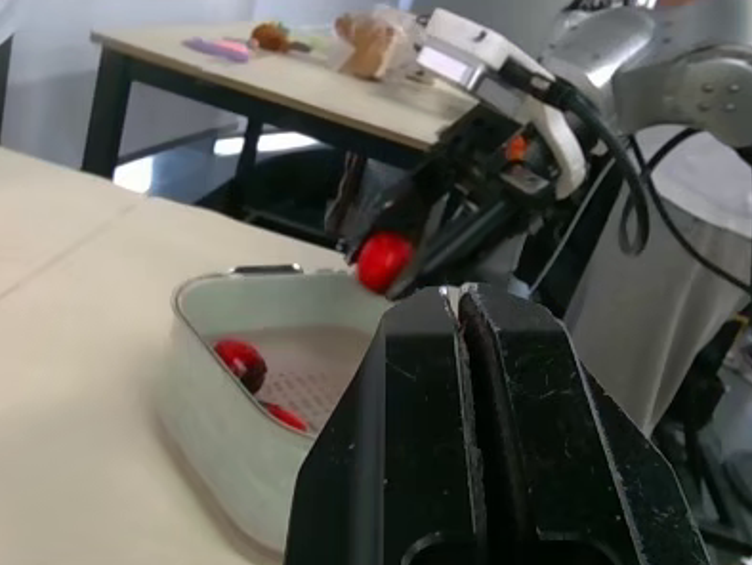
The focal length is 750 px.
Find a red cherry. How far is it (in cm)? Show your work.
Position in the image: (388, 251)
Edge pixels: (363, 283), (399, 236)
Size in pixels = √((399 − 363)² + (283 − 236)²) = 59 px
Actual size ≈ 2.8 cm
Depth = focal length × actual size / size in pixels = 750 × 2.8 / 59 = 35.6 cm
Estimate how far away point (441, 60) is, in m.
0.327
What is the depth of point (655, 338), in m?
1.047
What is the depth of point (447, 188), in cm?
34.4
